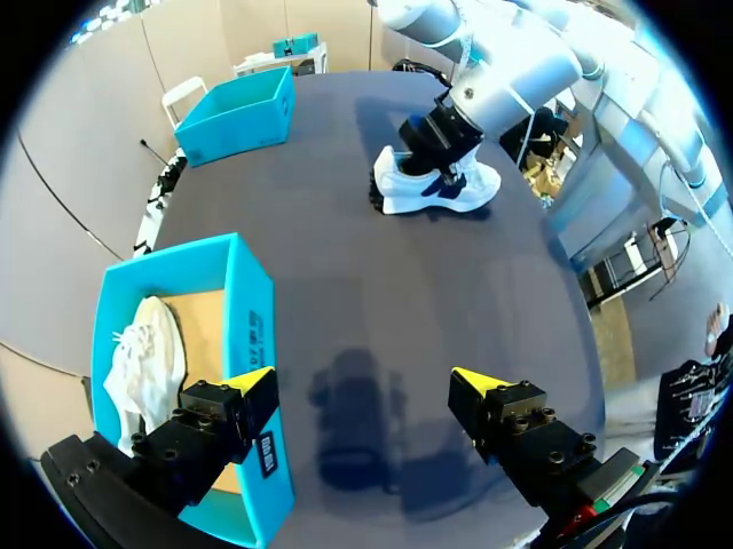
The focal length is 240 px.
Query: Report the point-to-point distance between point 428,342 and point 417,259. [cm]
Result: approx. 14.4 cm
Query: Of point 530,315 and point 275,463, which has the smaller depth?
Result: point 275,463
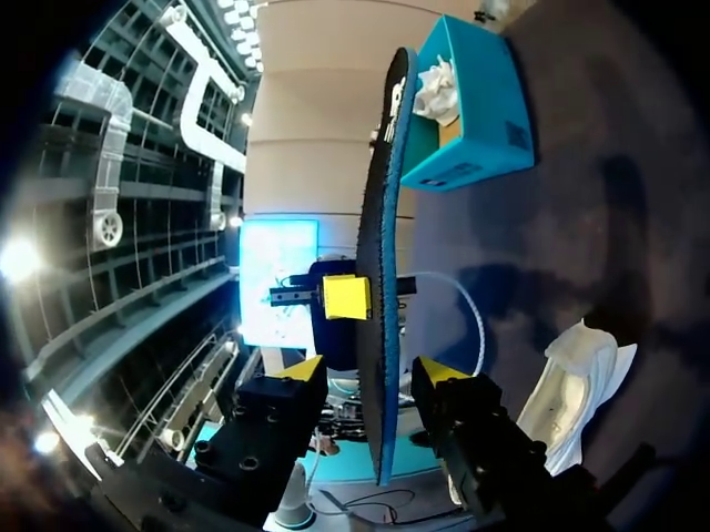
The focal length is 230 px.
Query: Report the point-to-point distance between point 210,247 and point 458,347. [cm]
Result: approx. 640.6 cm
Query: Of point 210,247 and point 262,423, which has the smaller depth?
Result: point 262,423
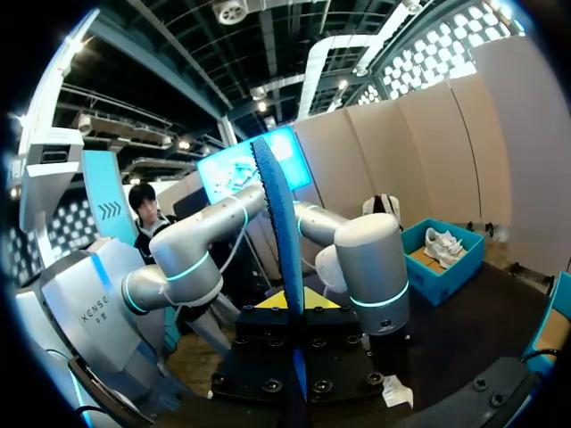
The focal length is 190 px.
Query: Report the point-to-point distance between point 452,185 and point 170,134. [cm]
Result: approx. 635.1 cm
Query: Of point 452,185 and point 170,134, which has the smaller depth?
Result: point 452,185
